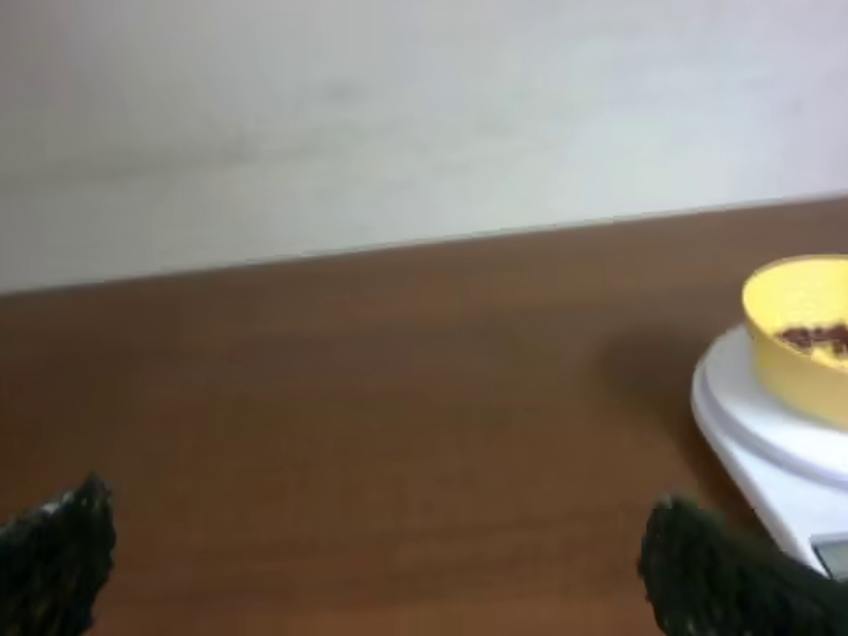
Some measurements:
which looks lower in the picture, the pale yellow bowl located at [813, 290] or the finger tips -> The finger tips.
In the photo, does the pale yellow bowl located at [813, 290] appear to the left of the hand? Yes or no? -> No.
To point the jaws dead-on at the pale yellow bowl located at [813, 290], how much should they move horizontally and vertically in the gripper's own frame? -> 264 millimeters right and 67 millimeters down.
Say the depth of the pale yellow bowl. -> Approximately 352 millimeters.
